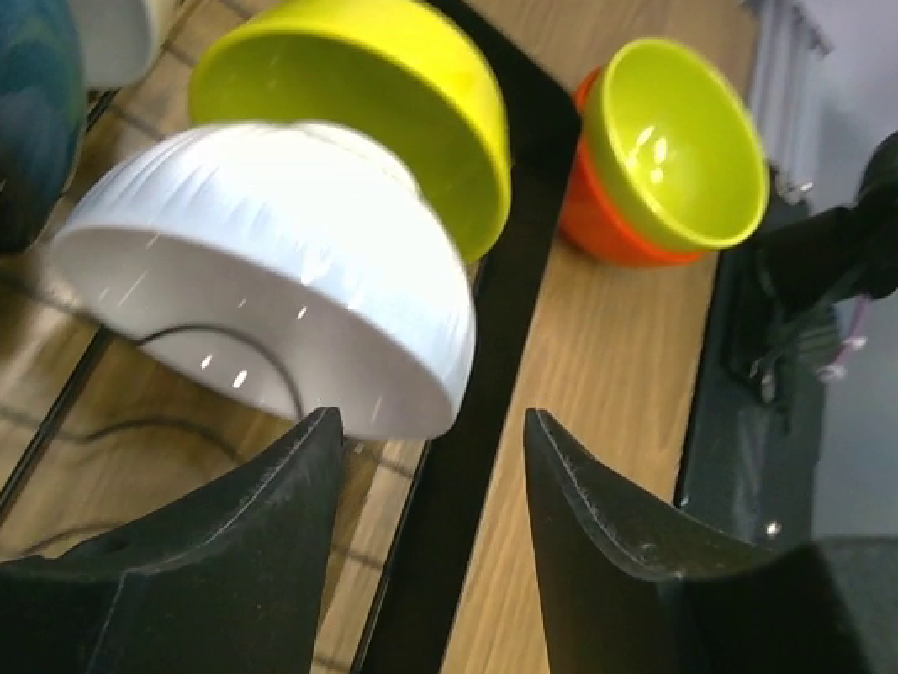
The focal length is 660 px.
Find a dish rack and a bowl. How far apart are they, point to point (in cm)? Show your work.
Dish rack: pixel (58, 434), depth ≈ 21.2 cm
Bowl: pixel (385, 56), depth ≈ 17.8 cm
Gap in the image plane ≈ 15.5 cm
Depth gap = 21.2 - 17.8 = 3.4 cm
Straight-line distance = √(gap in the image plane² + depth gap²) = √(15.5² + 3.4²) = 15.9 cm
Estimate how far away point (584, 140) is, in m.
0.31
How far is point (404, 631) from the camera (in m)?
0.22
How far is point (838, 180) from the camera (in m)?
0.59
